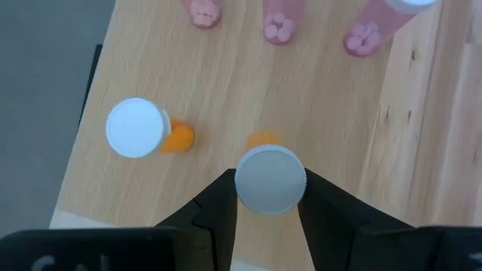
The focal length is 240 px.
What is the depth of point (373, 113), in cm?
16.0
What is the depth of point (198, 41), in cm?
17.0
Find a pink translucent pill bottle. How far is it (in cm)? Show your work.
Position in the image: (199, 16)
Endpoints: (187, 14), (220, 14)
Apparent size = 220 − 187 = 33 px
Actual size ≈ 2.2 cm
Depth = focal length × actual size / apparent size = 240 × 2.2 / 33 = 16.0 cm
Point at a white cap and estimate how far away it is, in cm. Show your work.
Position in the image: (269, 176)
Endpoints: (234, 180), (306, 180)
Apparent size = 306 − 234 = 72 px
Actual size ≈ 2.7 cm
Depth = focal length × actual size / apparent size = 240 × 2.7 / 72 = 9.0 cm
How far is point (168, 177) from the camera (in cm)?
16.4
